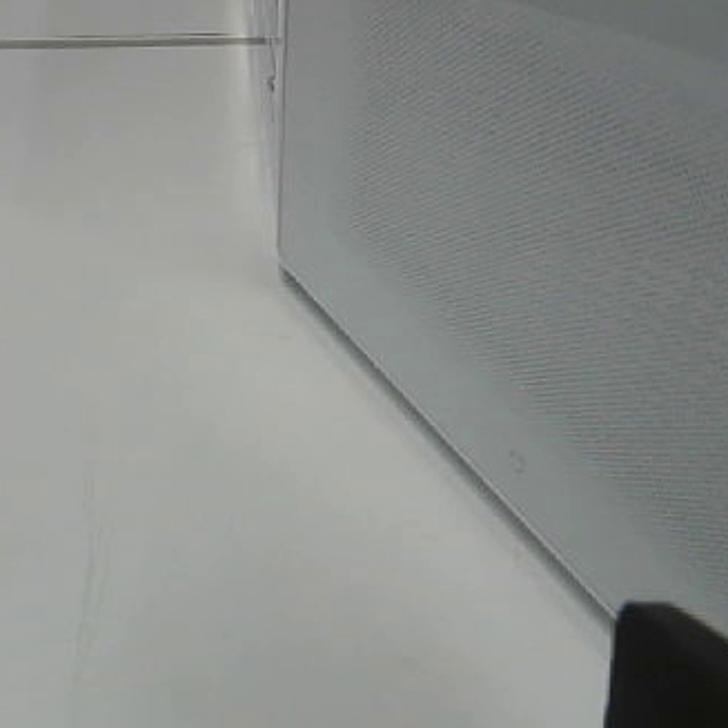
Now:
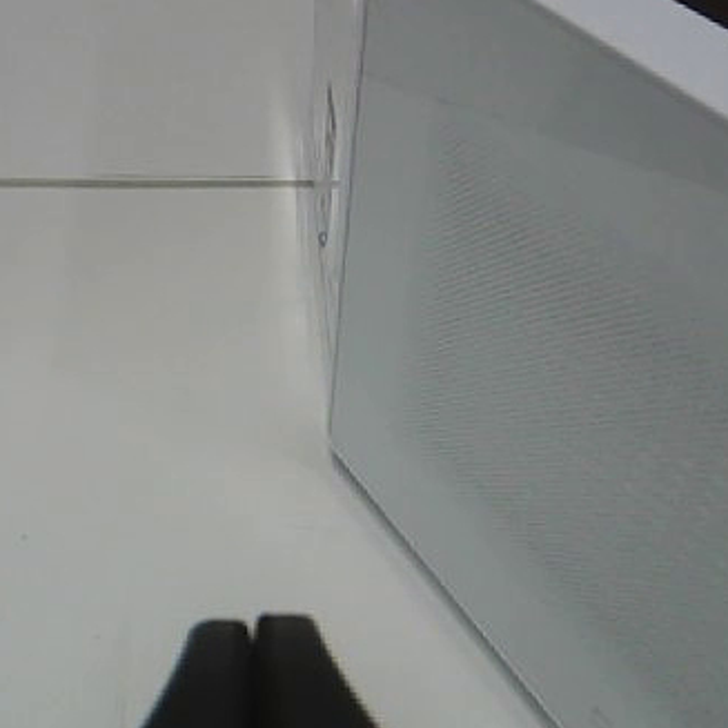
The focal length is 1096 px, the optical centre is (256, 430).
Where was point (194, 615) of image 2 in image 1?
[155, 410]
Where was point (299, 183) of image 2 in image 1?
[251, 41]
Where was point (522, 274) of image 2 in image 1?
[436, 44]
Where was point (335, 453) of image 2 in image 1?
[283, 268]
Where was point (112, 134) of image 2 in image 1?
[69, 0]
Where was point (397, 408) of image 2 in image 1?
[336, 210]
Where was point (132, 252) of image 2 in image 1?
[90, 105]
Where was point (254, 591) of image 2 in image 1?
[210, 389]
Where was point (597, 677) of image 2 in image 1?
[515, 428]
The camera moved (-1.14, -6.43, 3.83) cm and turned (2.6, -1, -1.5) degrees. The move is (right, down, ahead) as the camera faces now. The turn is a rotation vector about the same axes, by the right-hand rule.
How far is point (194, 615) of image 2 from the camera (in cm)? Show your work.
In image 1: (155, 410)
Lens distortion: small
Corrected for the turn = (155, 410) rotated by (-2.6, 1, 1.5) degrees = (174, 457)
Disparity in y = 457 - 615 = -158 px
Pixels from centre = 457 - 430 = 27 px
Depth = (focal length * move down - pixels from centre * move ahead) / disparity = (1096 * (-6.43) - 27 * 3.83) / (-158) = (-7047.28 - 103.41) / (-158) = -7150.69 / (-158) = 45.3 cm
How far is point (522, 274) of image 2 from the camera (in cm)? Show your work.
In image 1: (436, 44)
Lens distortion: small
Corrected for the turn = (436, 44) rotated by (-2.6, 1, 1.5) degrees = (462, 103)
Disparity in y = 103 - 274 = -171 px
Pixels from centre = 103 - 430 = -327 px
Depth = (focal length * move down - pixels from centre * move ahead) / disparity = (1096 * (-6.43) - (-327) * 3.83) / (-171) = (-7047.28 - (-1252.41)) / (-171) = -5794.87 / (-171) = 33.9 cm
